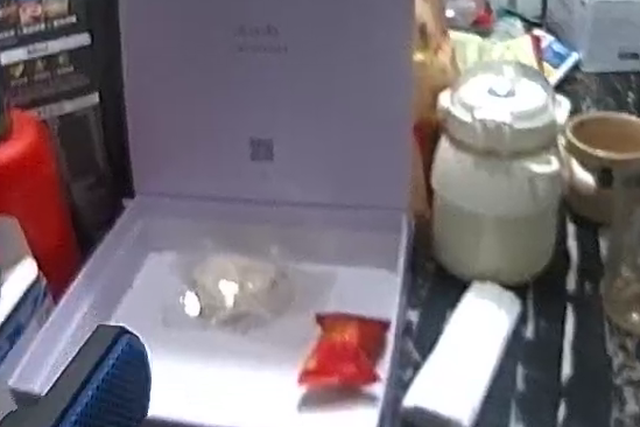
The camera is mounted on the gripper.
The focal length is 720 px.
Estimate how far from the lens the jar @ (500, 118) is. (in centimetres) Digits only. 47.4
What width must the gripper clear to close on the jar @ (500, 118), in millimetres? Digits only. 92
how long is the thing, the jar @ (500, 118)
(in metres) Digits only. 0.159
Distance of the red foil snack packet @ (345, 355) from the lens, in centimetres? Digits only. 43.3
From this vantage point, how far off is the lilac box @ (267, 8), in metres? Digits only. 0.490
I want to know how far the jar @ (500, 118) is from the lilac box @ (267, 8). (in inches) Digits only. 7.0
